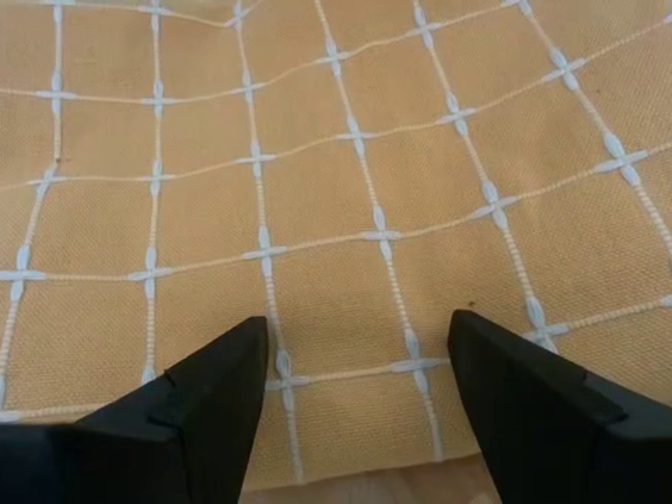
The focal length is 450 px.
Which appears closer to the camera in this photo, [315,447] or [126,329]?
[315,447]

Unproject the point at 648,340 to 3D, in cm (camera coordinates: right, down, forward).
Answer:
(7.9, 2.3, 11.6)

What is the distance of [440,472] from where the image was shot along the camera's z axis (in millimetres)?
114

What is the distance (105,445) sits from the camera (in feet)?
0.130

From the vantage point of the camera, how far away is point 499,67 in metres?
0.158

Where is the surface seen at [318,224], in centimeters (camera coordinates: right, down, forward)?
(-0.6, -0.9, 14.3)

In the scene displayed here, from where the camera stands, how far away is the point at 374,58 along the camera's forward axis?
17.0 cm

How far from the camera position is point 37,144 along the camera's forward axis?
0.551ft

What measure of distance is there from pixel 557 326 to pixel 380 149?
7.7cm

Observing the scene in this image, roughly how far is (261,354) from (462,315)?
46mm

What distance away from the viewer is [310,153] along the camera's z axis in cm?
15.8

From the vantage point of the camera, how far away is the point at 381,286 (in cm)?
13.1

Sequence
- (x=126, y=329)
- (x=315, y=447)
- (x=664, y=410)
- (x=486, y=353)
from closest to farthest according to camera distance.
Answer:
1. (x=664, y=410)
2. (x=486, y=353)
3. (x=315, y=447)
4. (x=126, y=329)

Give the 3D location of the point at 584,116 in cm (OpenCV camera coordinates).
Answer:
(7.7, -4.2, 14.2)

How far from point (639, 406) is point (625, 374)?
0.062 meters

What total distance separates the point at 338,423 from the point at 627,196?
0.336 ft

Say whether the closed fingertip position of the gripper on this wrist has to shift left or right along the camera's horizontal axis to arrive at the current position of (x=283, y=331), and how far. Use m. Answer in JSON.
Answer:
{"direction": "left", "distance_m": 0.022}

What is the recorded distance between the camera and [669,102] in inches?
5.36

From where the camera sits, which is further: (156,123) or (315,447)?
(156,123)

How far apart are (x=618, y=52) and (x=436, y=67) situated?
5.7 cm

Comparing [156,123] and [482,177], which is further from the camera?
[156,123]

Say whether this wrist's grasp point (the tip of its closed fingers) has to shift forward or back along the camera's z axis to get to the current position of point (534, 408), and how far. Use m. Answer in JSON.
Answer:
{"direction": "back", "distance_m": 0.036}

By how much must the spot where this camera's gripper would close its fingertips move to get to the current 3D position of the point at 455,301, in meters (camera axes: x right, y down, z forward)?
(0.027, -0.006, 0.019)

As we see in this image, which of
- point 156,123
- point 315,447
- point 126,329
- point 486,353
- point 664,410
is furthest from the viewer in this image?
point 156,123

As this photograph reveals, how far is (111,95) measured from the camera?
17.7 cm

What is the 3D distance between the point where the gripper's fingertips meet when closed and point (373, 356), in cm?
1.7

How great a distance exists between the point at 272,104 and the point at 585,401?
0.144 meters
